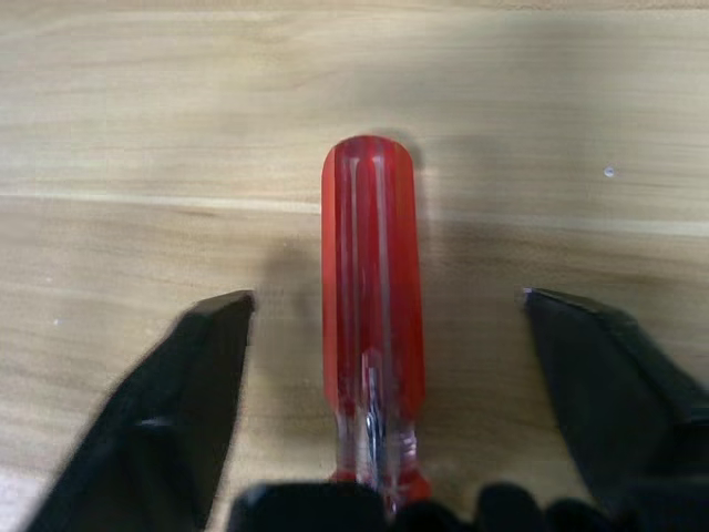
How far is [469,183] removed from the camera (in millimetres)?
117

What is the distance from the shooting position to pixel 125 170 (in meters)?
0.14

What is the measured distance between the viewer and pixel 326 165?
118 millimetres

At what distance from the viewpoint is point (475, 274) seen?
11.1 cm

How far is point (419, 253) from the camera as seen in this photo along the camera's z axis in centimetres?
11.5

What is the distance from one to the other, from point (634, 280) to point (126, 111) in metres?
0.16

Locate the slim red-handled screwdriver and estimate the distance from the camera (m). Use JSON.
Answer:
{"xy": [371, 221], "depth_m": 0.108}

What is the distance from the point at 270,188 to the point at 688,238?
0.361 feet

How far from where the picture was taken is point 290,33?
0.459 ft

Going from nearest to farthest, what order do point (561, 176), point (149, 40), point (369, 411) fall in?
point (369, 411) → point (561, 176) → point (149, 40)

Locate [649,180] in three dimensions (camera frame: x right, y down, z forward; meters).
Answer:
(0.076, -0.023, 0.111)

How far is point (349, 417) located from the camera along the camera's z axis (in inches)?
3.70

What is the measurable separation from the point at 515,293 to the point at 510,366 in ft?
0.06

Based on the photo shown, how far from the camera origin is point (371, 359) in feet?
0.32

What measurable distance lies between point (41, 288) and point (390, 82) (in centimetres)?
12.2

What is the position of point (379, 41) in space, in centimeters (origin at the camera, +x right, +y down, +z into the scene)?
(0.8, -7.1, 13.4)

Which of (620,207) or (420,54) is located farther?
(420,54)

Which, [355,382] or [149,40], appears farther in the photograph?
[149,40]
